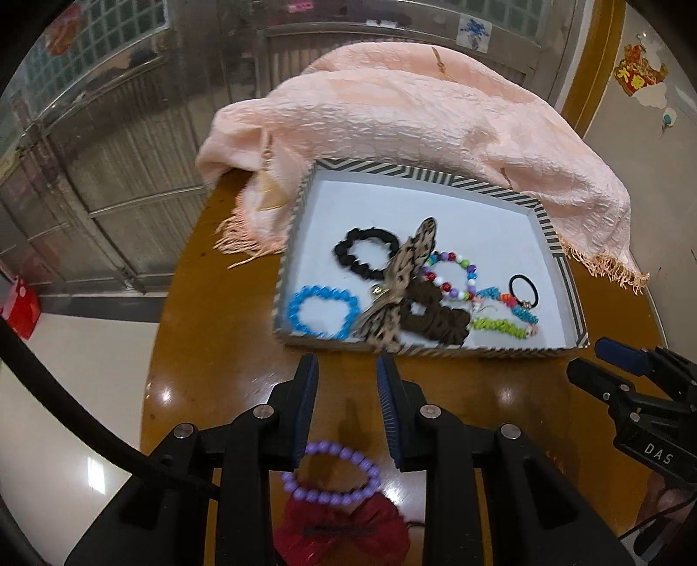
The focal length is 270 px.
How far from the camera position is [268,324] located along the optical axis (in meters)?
0.241

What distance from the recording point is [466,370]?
227 mm

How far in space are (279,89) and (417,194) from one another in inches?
11.07

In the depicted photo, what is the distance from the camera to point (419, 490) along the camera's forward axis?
0.172 m

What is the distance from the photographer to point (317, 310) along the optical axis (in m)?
0.247

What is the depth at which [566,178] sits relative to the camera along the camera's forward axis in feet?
0.884

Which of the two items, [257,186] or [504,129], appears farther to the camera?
[504,129]

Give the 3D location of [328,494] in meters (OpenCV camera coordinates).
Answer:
(-0.016, 0.153, 0.160)

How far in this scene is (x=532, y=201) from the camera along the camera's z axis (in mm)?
311

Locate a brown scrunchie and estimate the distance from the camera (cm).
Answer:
(436, 316), 22.2 cm

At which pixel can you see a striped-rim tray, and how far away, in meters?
[301,209], 0.268 meters

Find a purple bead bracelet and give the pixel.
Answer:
(331,479)

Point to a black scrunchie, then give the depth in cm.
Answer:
[368, 253], 28.1 cm

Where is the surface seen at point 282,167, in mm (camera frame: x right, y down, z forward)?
(-73, -137, 265)

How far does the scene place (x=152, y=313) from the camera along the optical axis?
42.62 inches

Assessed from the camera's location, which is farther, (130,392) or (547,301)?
(130,392)

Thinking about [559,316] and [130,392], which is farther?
[130,392]

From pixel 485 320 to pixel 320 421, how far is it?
185 millimetres

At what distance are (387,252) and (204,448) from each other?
25.2cm

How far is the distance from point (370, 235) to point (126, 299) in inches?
59.35

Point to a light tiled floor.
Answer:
(79, 392)

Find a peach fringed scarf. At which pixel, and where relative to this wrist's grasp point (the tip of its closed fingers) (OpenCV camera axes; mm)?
[414,122], offset (76, -232, 129)

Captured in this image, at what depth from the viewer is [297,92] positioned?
28.0cm
